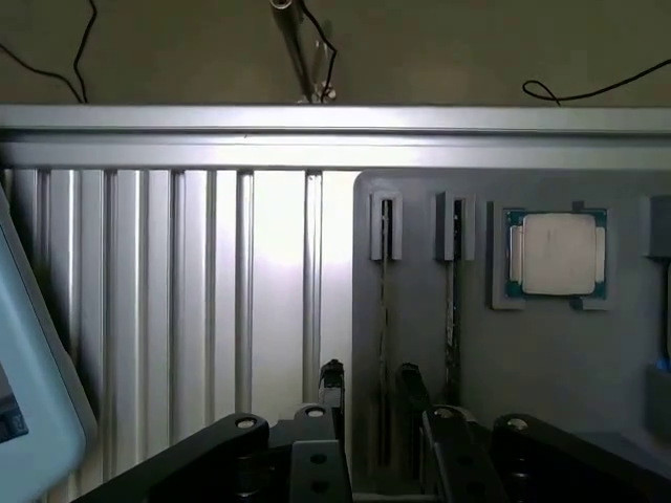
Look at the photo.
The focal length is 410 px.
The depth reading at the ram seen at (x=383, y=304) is 8.8 inches.
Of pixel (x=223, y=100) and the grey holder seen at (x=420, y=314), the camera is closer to the grey holder seen at (x=420, y=314).
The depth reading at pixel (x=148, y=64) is 42.9 inches.
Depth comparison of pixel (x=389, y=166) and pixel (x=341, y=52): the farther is pixel (x=341, y=52).
